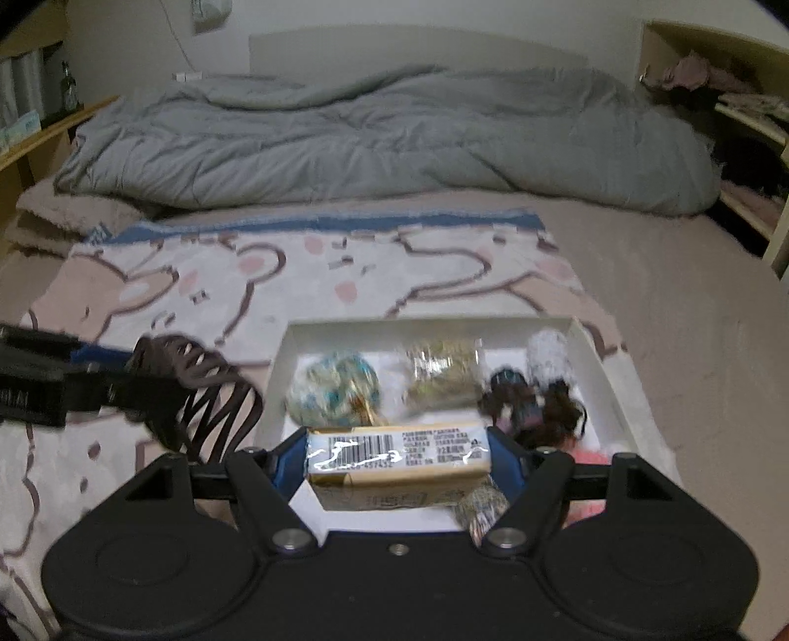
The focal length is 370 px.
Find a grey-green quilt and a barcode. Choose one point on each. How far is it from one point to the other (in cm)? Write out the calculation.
Grey-green quilt: pixel (212, 143), depth ≈ 67.9 cm
Barcode: pixel (351, 450), depth ≈ 12.3 cm
Offset in the image plane ≈ 65.6 cm
Depth offset = 67.9 - 12.3 = 55.6 cm
Straight-line distance = sqrt(offset in the image plane^2 + depth offset^2) = sqrt(65.6^2 + 55.6^2) = 86.0 cm
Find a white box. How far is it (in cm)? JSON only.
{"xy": [505, 337], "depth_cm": 39.4}
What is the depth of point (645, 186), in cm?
71.5
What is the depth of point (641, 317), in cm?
47.5
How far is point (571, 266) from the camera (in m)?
0.553
